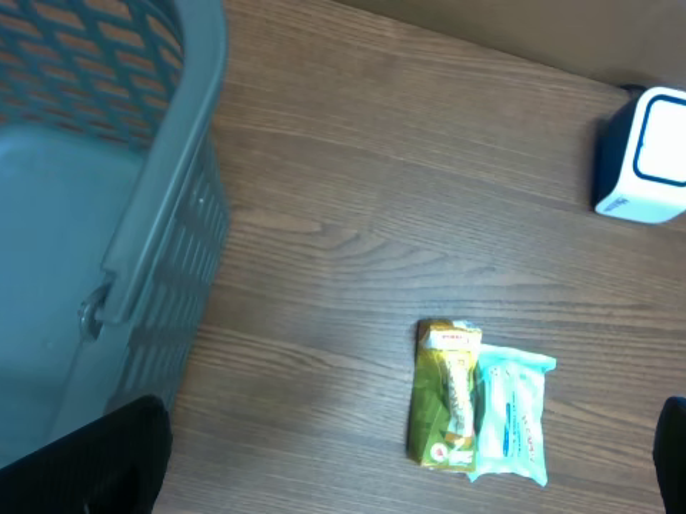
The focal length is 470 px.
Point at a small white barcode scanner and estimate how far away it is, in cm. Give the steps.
Location: (655, 140)
Edges: (637, 220), (667, 88)
Span in the image = sqrt((667 - 637)^2 + (220 - 88)^2) = 135 px
True span ≈ 13.8 cm
Depth = focal length * true span / span in the image = 470 * 13.8 / 135 = 48.0 cm
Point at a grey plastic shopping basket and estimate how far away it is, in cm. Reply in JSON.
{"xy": [86, 212], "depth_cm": 42.2}
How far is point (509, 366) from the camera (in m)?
0.452
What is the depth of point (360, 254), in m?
0.473
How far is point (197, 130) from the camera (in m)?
0.189
